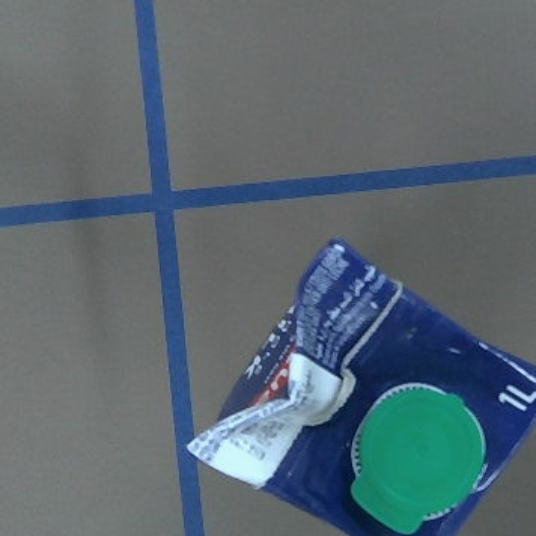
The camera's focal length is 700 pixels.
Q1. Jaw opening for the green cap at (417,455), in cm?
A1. About 3.6 cm.

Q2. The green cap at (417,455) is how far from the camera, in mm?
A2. About 171 mm.

